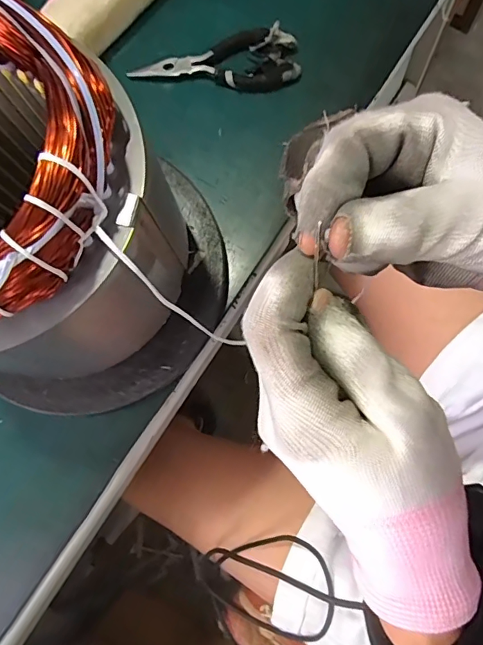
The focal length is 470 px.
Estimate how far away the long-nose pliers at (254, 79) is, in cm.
35.8
